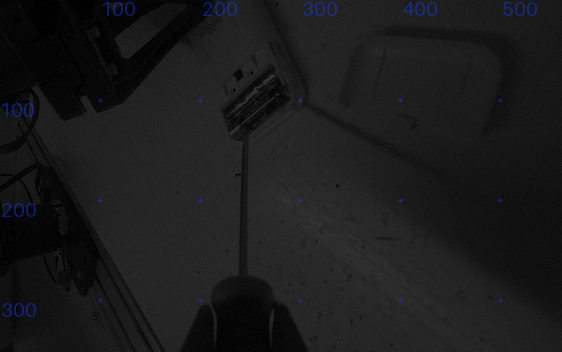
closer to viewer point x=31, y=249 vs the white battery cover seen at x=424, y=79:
The white battery cover seen at x=424, y=79.
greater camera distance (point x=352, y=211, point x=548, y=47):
Point x=352, y=211.
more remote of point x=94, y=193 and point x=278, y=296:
Point x=94, y=193.
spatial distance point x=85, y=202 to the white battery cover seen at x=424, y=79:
38.8 cm.
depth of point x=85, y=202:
35.6 cm.
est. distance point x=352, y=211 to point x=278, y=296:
7.1 cm.
